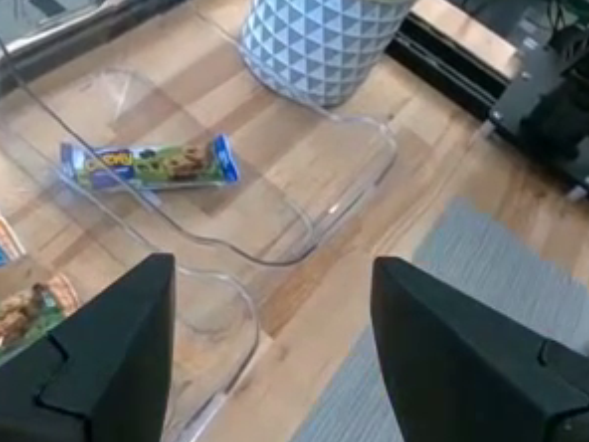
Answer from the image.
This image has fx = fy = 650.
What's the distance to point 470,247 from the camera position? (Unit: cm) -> 57.7 cm
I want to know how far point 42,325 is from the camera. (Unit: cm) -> 37.2 cm
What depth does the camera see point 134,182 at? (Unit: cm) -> 46.8 cm
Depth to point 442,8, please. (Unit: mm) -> 796 mm
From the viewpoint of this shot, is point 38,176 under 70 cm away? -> yes
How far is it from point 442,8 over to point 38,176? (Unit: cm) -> 55.4 cm
